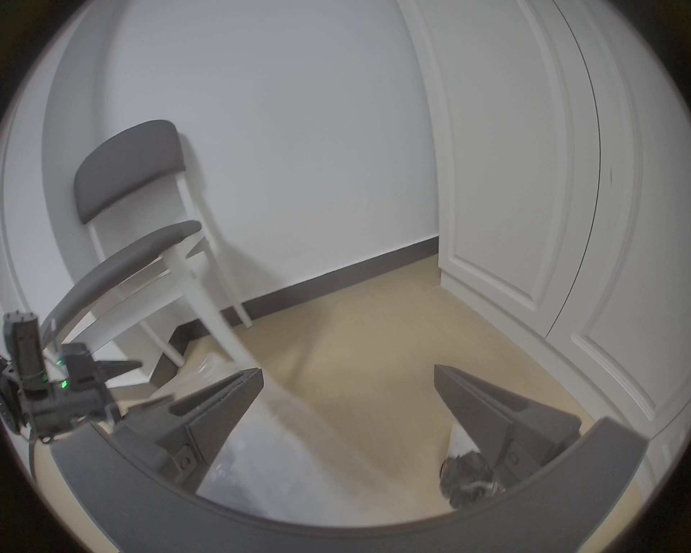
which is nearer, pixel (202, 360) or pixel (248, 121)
pixel (248, 121)

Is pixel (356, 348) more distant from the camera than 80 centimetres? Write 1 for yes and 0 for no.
0

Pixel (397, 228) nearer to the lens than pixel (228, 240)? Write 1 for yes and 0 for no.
0

